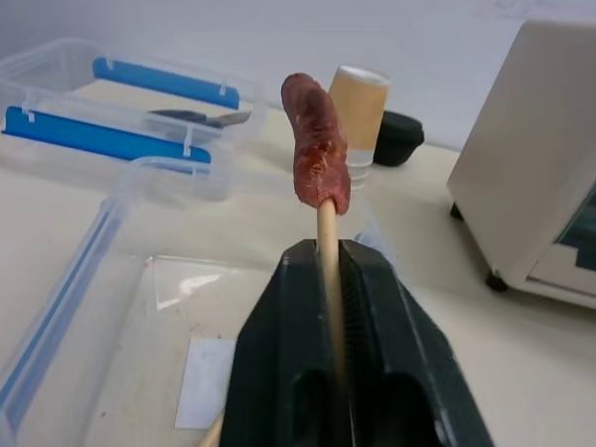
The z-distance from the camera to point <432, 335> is 6.3 cm.
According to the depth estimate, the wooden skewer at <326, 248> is 9.2 cm from the camera.
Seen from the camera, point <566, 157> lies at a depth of 24.0 cm.
